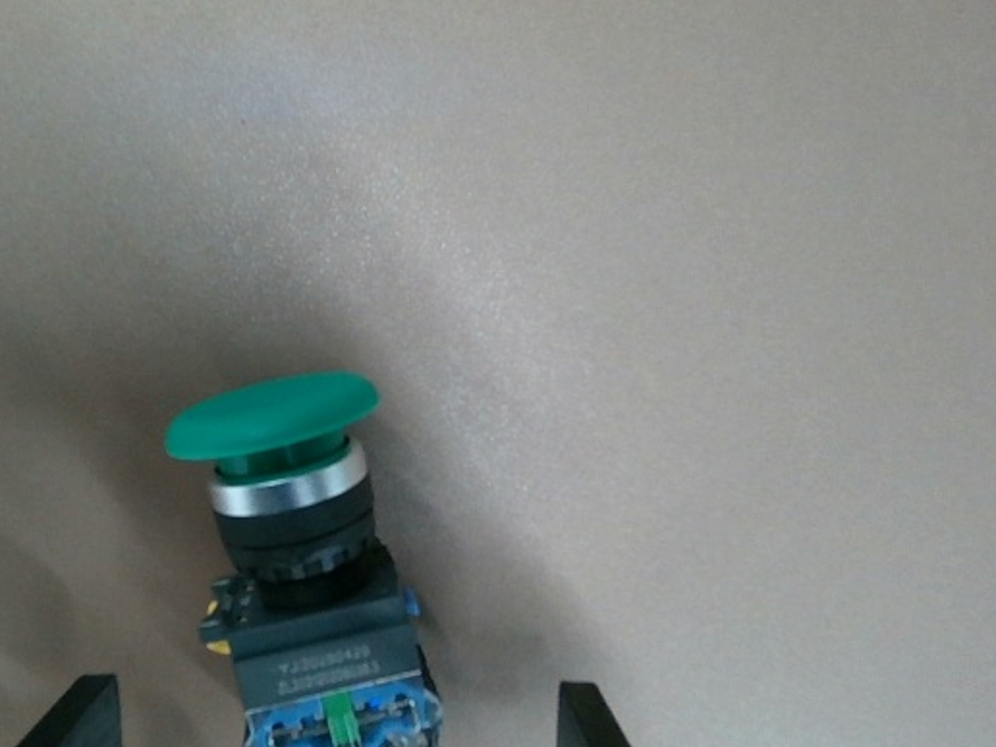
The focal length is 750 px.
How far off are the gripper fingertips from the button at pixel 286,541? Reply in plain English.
The button at pixel 286,541 sits 5.4 cm from the gripper's fingertips.
